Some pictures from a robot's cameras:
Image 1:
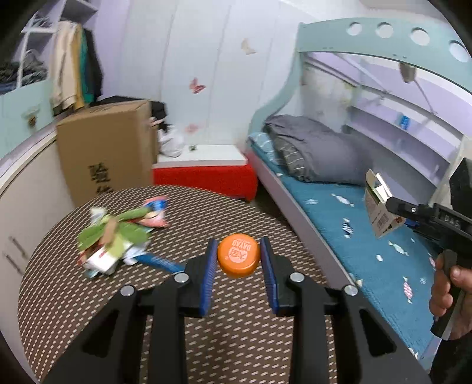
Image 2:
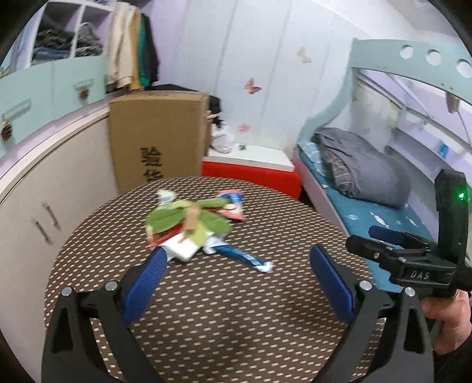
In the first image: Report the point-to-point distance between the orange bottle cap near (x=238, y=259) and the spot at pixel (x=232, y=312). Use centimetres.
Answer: 16.4cm
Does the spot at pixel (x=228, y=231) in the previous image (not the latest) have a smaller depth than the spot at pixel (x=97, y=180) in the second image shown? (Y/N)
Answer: Y
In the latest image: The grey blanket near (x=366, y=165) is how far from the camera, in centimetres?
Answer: 100.3cm
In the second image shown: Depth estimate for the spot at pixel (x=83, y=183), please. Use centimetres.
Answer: 55.5cm
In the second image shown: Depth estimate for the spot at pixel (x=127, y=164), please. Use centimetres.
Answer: 77.8cm
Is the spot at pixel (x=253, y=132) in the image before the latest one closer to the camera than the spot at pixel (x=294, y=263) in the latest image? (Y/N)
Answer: N
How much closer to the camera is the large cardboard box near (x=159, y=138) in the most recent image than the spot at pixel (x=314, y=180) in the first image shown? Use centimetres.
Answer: 39.2cm
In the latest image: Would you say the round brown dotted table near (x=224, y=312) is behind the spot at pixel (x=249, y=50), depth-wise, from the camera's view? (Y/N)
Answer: N
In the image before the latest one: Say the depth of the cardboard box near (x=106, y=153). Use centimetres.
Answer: 62.9cm
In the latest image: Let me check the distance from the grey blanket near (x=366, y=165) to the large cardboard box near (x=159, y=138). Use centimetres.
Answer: 125.6cm
